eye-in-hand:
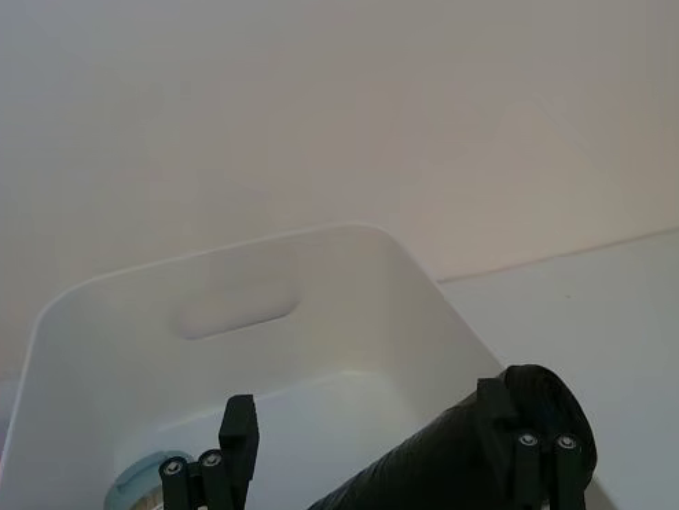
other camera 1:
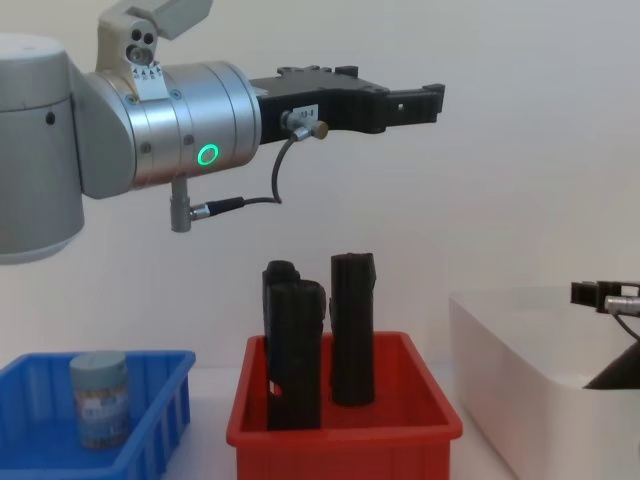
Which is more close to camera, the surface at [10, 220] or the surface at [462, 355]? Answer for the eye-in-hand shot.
surface at [462, 355]
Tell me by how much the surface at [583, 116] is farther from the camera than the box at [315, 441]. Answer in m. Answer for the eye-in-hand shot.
0.069
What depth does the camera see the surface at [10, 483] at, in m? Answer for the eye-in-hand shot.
0.209
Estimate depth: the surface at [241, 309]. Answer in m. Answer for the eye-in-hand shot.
0.342
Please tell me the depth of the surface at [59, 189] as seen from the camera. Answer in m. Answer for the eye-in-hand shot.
0.342
